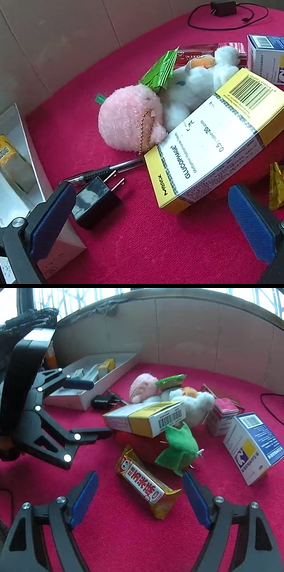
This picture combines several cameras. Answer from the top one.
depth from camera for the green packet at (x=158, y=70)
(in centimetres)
16.6

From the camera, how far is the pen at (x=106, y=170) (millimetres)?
177

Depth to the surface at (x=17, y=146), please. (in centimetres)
26.5

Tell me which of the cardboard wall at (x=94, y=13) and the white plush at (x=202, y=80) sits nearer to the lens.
white plush

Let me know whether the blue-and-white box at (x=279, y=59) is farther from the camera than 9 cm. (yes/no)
Yes.

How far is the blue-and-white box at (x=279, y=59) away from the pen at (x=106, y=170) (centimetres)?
23.1

